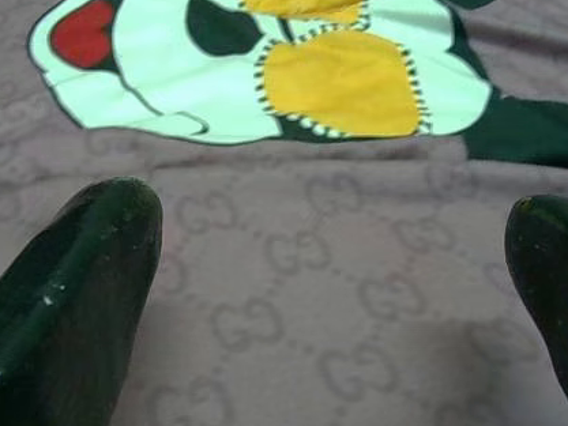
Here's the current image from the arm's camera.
For pixel (96, 251) versus pixel (436, 274), the deeper object is pixel (436, 274).
The estimated depth of pixel (70, 153) from the camera is 17 centimeters.
Pixel (241, 101) appears at a camera distance of 21 centimeters.
The scene depth at pixel (365, 18) is 27 centimeters.
The depth of pixel (444, 25) is 26 centimeters.
